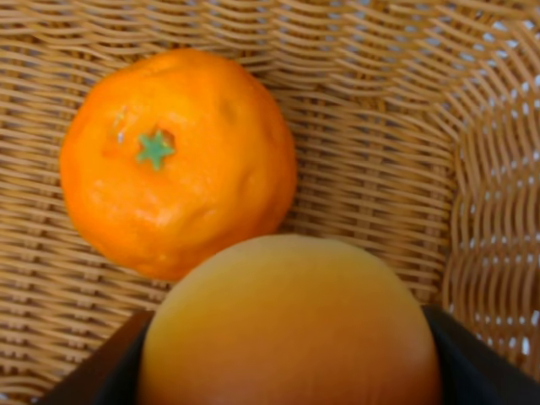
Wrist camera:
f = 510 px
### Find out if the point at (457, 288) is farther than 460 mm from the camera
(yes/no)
No

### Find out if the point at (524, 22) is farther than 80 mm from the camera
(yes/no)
Yes

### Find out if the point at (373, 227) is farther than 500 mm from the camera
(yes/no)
No

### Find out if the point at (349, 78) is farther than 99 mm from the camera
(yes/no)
Yes

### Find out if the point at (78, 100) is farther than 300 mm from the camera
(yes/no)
No

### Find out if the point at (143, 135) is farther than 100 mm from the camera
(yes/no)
Yes

